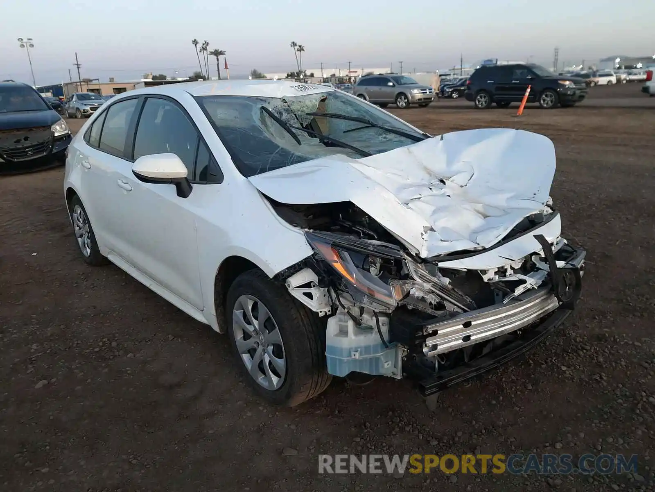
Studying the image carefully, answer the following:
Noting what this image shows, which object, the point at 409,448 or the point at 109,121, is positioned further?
the point at 109,121

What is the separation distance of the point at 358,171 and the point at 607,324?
2.23m

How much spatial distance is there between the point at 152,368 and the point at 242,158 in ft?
5.02

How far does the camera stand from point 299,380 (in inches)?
103

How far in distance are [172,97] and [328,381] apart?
2.28 metres

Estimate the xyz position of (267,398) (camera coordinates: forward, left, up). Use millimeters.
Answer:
(2877, 348, -875)

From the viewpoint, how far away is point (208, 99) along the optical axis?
351cm

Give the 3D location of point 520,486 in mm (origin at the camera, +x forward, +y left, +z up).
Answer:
(2312, -891, -1109)

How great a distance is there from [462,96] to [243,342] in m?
34.8

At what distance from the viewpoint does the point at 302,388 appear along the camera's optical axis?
8.70 ft

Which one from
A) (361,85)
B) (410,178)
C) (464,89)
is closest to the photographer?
(410,178)

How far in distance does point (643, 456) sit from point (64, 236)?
6.16 m

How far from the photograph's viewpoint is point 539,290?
2691 mm

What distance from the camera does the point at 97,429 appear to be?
2787 millimetres

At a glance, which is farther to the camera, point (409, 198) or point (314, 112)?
point (314, 112)

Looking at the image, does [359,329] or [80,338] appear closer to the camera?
[359,329]

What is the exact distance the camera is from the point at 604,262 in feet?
15.2

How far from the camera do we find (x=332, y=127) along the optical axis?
3916mm

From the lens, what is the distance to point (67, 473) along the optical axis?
247 cm

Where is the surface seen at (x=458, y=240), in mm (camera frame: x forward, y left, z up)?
(2602, -683, 31)

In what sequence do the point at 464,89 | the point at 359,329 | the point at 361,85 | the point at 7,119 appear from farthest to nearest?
the point at 464,89
the point at 361,85
the point at 7,119
the point at 359,329

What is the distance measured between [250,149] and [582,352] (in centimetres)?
253

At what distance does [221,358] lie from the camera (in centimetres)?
342
